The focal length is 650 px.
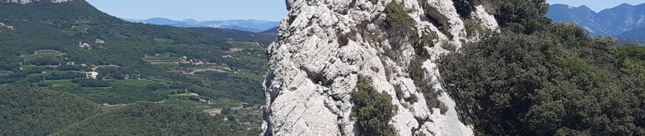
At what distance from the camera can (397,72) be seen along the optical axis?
28.8 m

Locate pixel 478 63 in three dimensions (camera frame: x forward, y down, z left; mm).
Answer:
(30787, -198, -7515)

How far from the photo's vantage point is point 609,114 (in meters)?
26.4

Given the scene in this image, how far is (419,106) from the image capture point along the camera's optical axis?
27288mm

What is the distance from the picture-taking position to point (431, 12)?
34212 millimetres

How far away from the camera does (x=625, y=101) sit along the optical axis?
85.9 ft

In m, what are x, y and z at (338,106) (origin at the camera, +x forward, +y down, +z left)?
(24.80, 1.43, -0.61)

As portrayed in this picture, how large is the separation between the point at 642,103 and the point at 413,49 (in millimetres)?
10547

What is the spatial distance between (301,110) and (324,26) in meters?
4.01

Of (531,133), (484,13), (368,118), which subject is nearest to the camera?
(368,118)

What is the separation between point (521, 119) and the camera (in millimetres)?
28640

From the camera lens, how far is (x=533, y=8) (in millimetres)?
40229

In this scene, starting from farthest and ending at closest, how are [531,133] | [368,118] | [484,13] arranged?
1. [484,13]
2. [531,133]
3. [368,118]

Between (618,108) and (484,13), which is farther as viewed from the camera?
(484,13)

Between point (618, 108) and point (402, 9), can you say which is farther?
point (402, 9)

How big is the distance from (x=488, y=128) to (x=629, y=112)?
6.74 meters

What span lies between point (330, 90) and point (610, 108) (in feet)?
38.7

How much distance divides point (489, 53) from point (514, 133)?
16.0 feet

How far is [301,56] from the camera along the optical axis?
25.7 meters

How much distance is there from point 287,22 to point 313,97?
195 inches

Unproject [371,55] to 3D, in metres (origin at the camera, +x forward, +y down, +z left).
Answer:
(27.72, -0.55, -2.11)

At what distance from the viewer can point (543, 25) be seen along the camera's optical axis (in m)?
39.9
